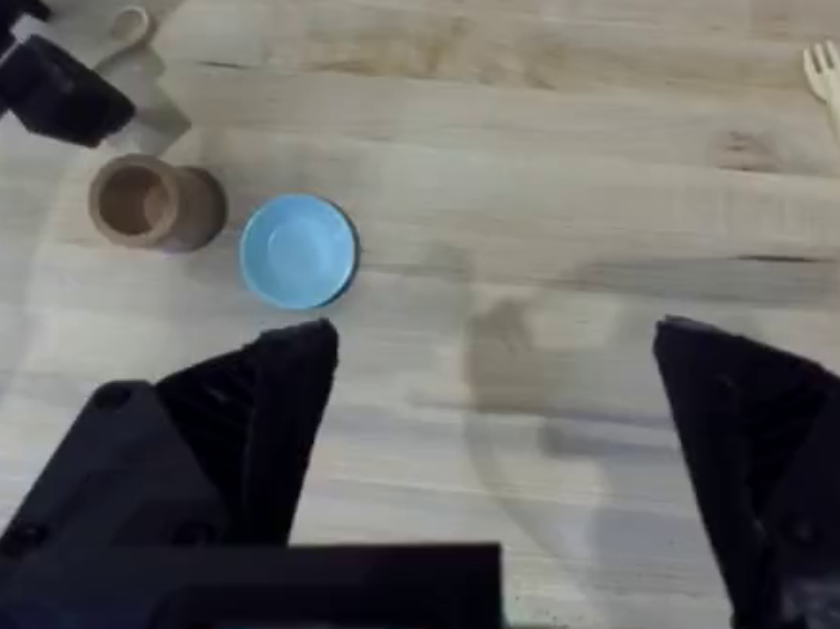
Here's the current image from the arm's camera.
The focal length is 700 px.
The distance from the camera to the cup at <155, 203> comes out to forty-seven centimetres.
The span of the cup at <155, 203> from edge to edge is six centimetres.
